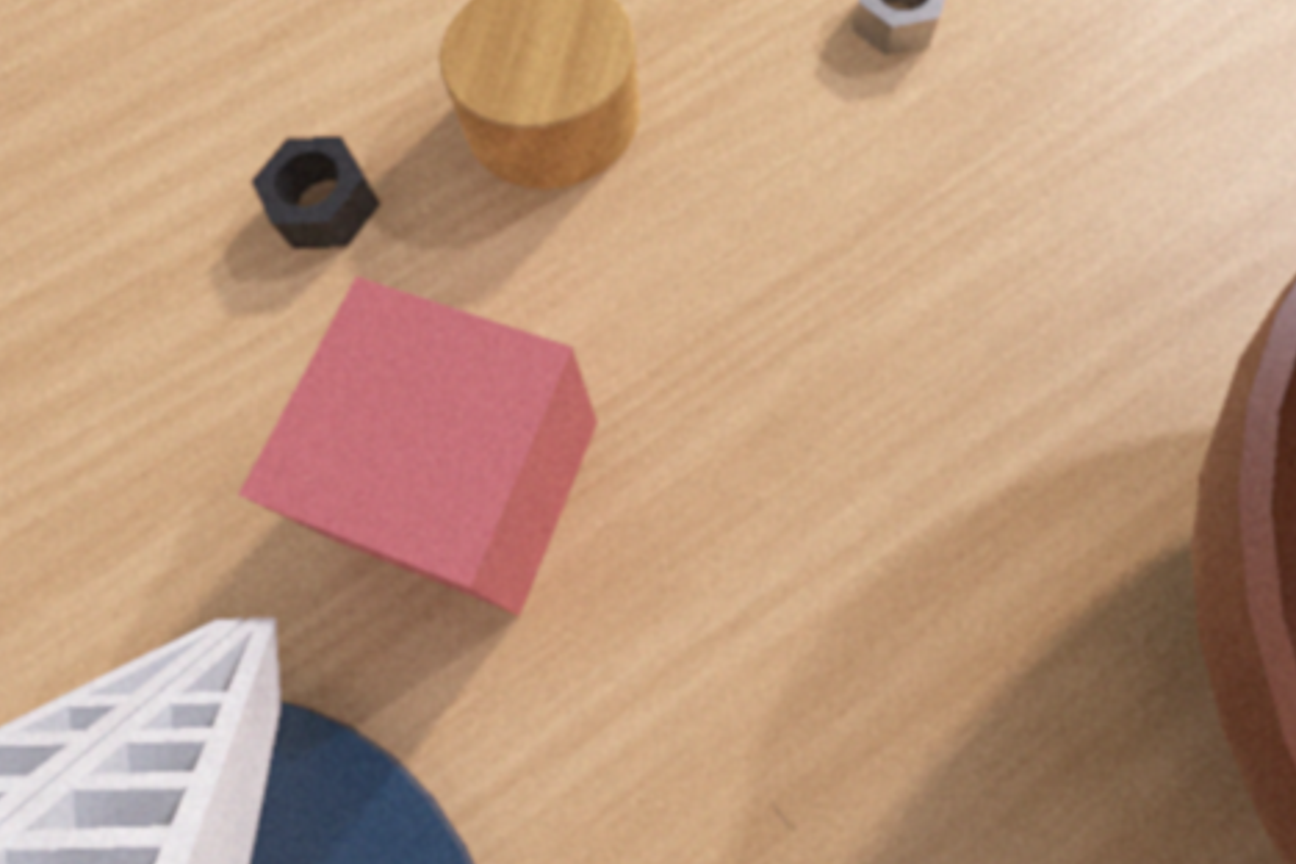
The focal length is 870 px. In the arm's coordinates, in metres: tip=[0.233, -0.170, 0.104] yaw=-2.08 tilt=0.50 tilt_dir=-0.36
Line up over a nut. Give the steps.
Nut: at (306, 173)
Where the gripper would land: (311, 670)
Gap right in the picture ≈ -0.009 m
Gap up in the picture ≈ 0.092 m
Picture right, in the arm's axes = (cos(yaw), sin(yaw)) = (cos(-2.08), sin(-2.08)) = (-0.487, -0.873)
Picture up, in the arm's axes = (-sin(yaw), cos(yaw)) = (0.873, -0.487)
Move = gap right × picture right + gap up × picture up = -0.009 × (-0.487, -0.873) + 0.092 × (0.873, -0.487) = (0.085, -0.037) m
New position = tip + move = (0.233, -0.170) + (0.085, -0.037) = (0.318, -0.207) m
Distance to move = √(0.085² + (-0.037)²) = 0.093 m
Lined up to begin with (within 0.02 m)? 0.093 ≥ 0.02, so no
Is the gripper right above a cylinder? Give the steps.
Cylinder: at (544, 78)
Where the gripper would land: (311, 670)
Gap right in the picture ≈ 0.041 m
Gap up in the picture ≈ 0.097 m
Picture right, in the arm's axes = (cos(yaw), sin(yaw)) = (cos(-2.08), sin(-2.08)) = (-0.487, -0.873)
Picture up, in the arm's axes = (-sin(yaw), cos(yaw)) = (0.873, -0.487)
Move = gap right × picture right + gap up × picture up = 0.041 × (-0.487, -0.873) + 0.097 × (0.873, -0.487) = (0.065, -0.083) m
New position = tip + move = (0.233, -0.170) + (0.065, -0.083) = (0.298, -0.253) m
Distance to move = √(0.065² + (-0.083)²) = 0.105 m
Lined up (within 0.02 m)? 0.105 ≥ 0.02, so no
